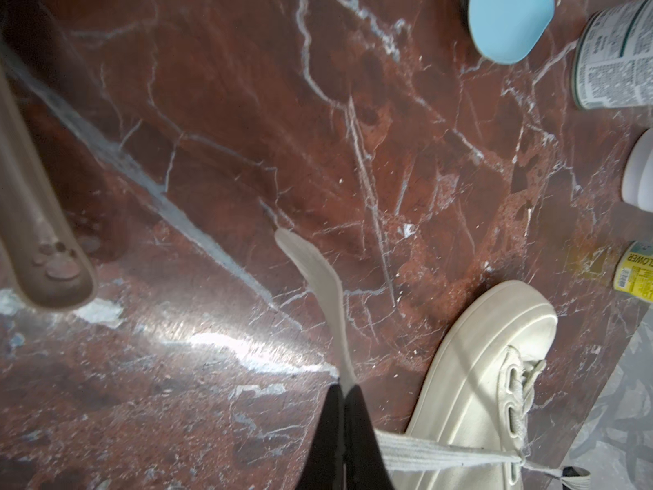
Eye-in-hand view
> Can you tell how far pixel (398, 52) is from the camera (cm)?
Maybe 15.6 cm.
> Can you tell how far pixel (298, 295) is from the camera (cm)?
Maybe 17.4 cm.
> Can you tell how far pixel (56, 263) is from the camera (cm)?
Maybe 10.8 cm.
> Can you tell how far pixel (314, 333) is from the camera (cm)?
Maybe 18.8 cm.
